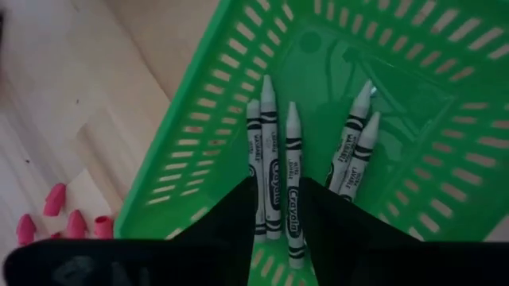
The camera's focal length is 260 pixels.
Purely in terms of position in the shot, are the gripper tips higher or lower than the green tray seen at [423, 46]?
lower

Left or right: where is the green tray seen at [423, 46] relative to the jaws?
right

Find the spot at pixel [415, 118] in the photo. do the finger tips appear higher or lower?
lower

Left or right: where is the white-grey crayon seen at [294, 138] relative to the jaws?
right

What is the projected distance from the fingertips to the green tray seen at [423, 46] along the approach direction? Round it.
around 3 centimeters

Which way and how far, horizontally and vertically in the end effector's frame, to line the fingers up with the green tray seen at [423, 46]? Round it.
7 centimeters right and 6 centimeters up

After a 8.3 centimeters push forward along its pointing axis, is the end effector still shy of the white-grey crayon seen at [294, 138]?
no

